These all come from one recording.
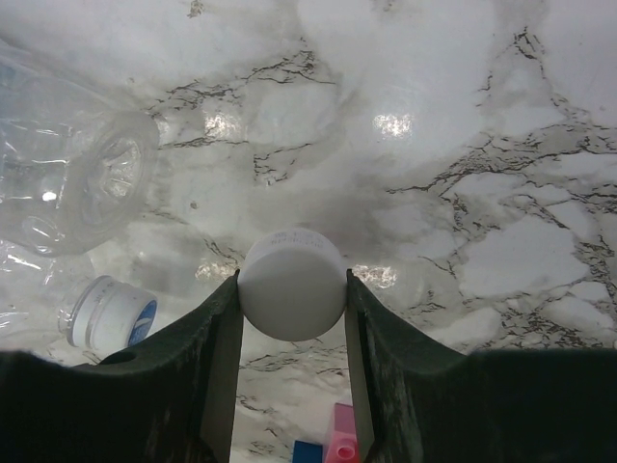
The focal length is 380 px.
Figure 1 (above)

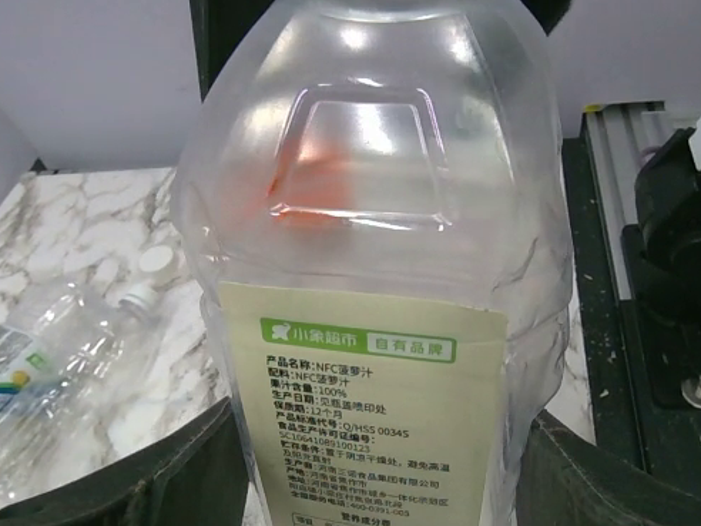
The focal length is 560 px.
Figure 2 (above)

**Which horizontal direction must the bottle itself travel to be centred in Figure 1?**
right

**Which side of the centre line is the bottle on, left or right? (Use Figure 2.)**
left

